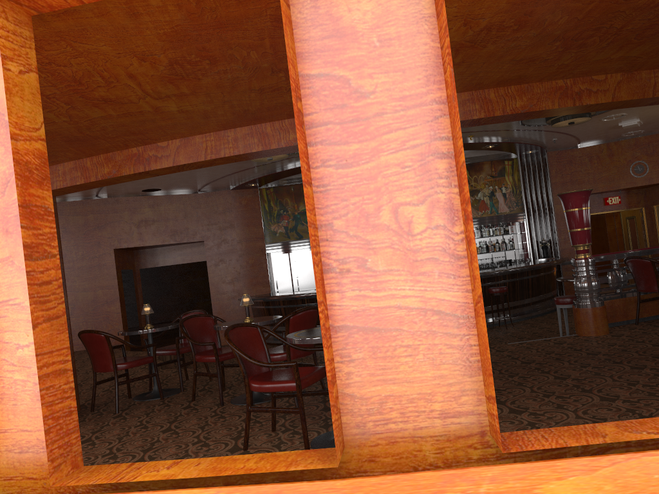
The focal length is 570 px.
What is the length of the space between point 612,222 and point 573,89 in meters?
13.5

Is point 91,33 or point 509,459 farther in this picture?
point 91,33

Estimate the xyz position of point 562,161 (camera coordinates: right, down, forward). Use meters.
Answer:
(5.50, -2.22, 13.50)

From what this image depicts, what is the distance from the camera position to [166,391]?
6.10 m

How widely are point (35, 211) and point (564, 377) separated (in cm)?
419

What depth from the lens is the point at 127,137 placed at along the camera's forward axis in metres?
4.16

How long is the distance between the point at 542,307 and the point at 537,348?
6.26 meters

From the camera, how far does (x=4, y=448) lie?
72.9 inches

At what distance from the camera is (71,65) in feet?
8.98

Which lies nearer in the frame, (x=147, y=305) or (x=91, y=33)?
(x=91, y=33)

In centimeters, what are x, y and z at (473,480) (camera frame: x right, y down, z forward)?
(36, 56, 142)

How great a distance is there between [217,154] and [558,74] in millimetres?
2493

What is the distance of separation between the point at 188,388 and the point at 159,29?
14.9ft

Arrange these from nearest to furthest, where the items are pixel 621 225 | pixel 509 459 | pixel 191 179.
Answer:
pixel 509 459
pixel 191 179
pixel 621 225

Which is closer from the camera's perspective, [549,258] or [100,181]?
[100,181]

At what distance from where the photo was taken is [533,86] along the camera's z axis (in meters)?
4.06

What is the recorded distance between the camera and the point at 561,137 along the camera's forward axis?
1203 centimetres

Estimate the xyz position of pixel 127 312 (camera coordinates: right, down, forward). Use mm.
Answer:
(-8381, 2403, 23631)

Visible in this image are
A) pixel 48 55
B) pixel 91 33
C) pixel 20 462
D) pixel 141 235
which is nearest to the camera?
pixel 20 462

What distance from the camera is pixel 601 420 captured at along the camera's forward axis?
348 cm

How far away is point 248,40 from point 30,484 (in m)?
2.04

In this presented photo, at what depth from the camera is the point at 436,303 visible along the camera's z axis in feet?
5.37

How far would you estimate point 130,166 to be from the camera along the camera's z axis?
14.8 ft
